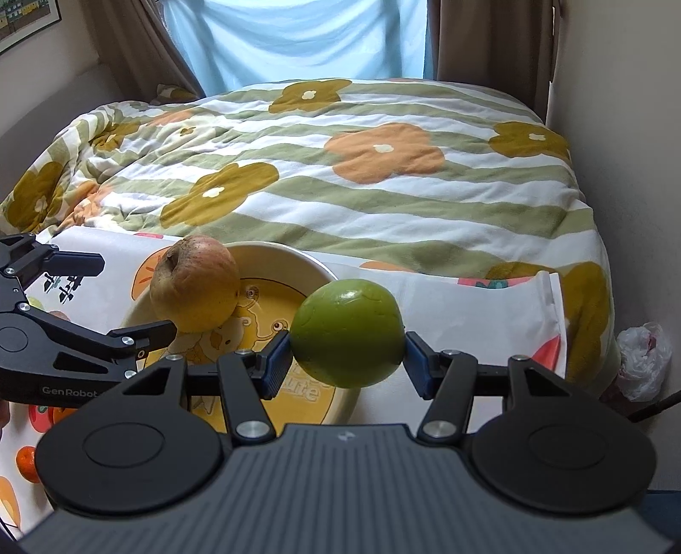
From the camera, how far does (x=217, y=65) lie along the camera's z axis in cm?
132.6

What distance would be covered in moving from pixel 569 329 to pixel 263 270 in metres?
0.415

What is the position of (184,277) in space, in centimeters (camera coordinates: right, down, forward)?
(-10.6, 1.0, 19.2)

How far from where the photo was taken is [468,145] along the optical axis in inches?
27.62

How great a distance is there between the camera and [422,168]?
0.657 meters

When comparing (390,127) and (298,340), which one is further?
(390,127)

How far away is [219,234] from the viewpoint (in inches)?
22.66

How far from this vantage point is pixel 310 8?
106.4 centimetres

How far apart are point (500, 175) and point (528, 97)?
0.737 meters

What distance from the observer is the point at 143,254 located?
12.50 inches

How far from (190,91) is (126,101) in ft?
1.210

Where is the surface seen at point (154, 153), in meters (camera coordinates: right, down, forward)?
(-0.656, -0.377, 0.910)

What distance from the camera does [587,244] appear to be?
423mm

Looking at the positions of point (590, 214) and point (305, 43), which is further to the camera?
point (305, 43)

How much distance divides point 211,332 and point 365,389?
0.129m

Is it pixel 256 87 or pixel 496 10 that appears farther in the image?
pixel 256 87

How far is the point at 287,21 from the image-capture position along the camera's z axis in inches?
44.26

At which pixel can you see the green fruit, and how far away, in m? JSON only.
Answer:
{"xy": [347, 333], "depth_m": 0.119}
